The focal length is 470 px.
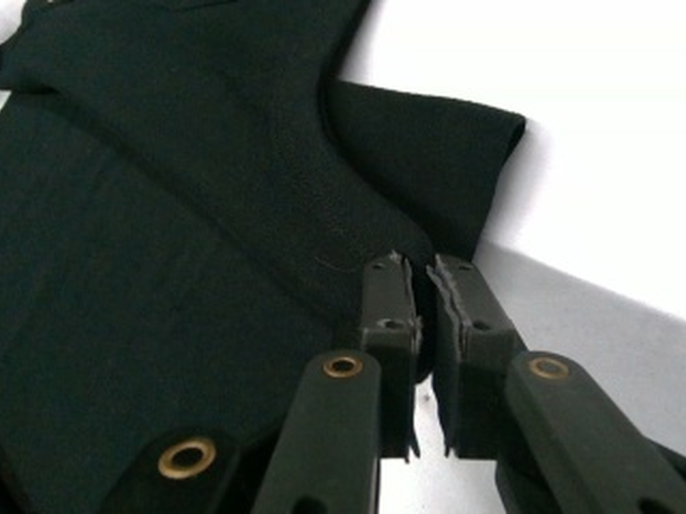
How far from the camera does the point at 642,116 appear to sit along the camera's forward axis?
111mm

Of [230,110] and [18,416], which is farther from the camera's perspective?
[18,416]

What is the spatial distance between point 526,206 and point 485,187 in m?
0.018

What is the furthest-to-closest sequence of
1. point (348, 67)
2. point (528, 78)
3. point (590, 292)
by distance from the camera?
1. point (348, 67)
2. point (528, 78)
3. point (590, 292)

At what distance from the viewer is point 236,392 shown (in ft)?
0.534

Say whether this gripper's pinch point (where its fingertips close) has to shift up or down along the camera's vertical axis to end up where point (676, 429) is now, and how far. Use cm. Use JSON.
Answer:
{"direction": "down", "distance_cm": 2.9}

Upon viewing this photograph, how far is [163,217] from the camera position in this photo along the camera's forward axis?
0.701 feet

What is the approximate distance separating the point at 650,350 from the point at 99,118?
27.1cm

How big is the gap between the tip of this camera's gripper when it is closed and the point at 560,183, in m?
0.049

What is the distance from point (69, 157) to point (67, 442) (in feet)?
0.527

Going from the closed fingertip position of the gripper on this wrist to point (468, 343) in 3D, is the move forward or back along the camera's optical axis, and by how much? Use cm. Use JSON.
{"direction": "back", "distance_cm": 3.9}

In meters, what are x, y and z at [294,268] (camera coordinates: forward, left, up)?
(0.161, 0.016, -0.004)

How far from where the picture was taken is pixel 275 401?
0.147 metres

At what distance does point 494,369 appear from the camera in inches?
2.85

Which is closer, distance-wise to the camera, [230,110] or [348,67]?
[348,67]

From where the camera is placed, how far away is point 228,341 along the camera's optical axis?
17.1cm

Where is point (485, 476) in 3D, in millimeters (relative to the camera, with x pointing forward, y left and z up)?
(108, -34, -52)

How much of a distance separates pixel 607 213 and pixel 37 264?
0.270 m

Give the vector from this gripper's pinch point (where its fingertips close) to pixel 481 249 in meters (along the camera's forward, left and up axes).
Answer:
(0.000, -0.018, 0.008)

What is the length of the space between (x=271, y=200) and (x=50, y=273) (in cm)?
14.5

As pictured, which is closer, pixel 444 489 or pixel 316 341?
pixel 444 489

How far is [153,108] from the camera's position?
9.07 inches

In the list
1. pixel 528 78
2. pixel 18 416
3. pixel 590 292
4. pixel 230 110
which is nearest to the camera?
pixel 590 292

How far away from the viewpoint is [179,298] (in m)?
0.191

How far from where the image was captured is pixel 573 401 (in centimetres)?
5.9

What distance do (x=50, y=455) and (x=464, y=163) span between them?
0.676 ft

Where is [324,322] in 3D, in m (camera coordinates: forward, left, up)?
(0.145, 0.005, -0.020)
